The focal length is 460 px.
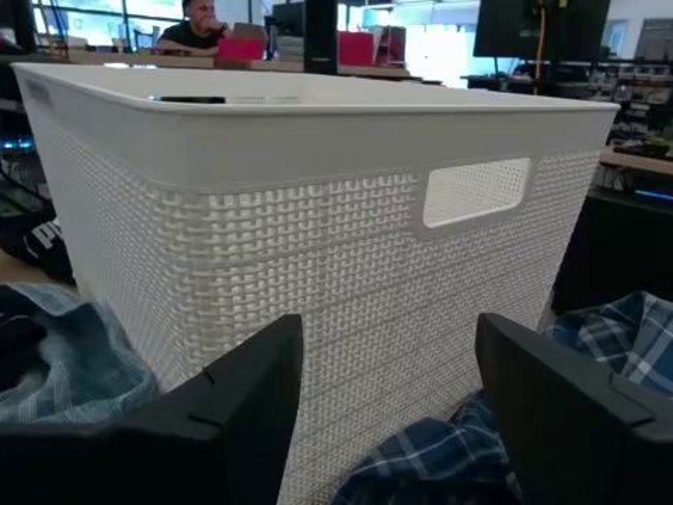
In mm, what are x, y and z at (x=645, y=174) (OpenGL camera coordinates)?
(1351, 340, -1942)

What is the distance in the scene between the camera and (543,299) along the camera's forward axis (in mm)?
298

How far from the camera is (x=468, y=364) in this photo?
0.279 metres

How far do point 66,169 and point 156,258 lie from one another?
0.144 meters

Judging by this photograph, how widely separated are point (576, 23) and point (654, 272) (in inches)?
54.96

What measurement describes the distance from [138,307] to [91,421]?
0.172ft

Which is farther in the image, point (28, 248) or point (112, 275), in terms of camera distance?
point (28, 248)

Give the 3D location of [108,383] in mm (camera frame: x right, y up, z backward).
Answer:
(-127, -73, -254)

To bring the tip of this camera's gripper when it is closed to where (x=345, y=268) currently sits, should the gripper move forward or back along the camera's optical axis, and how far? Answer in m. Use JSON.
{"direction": "forward", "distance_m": 0.077}

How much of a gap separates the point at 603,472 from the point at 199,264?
125 mm

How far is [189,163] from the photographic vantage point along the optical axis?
0.134m

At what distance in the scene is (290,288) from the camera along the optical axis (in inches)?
6.84

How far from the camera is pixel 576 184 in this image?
0.870ft

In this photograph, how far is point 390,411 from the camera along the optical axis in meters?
0.250

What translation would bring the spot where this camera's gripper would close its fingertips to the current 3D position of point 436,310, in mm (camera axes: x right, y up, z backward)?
(39, -11, -125)

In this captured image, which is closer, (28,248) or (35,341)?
(35,341)

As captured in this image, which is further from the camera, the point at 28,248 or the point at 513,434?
the point at 28,248

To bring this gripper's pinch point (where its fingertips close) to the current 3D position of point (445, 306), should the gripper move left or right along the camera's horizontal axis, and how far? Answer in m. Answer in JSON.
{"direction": "right", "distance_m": 0.044}

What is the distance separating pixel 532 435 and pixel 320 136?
110mm

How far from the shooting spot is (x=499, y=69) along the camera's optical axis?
8.669 feet

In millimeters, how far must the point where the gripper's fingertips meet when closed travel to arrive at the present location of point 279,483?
41

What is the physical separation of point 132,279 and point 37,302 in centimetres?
14.7

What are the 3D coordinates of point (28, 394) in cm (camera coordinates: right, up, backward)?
(-17.1, -7.9, -25.3)

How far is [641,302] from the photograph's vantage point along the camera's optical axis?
0.295m

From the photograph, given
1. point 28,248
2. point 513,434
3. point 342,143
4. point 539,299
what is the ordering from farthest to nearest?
point 28,248, point 539,299, point 342,143, point 513,434

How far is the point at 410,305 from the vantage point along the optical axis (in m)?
0.219

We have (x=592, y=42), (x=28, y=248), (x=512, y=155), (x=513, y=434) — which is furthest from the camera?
(x=592, y=42)
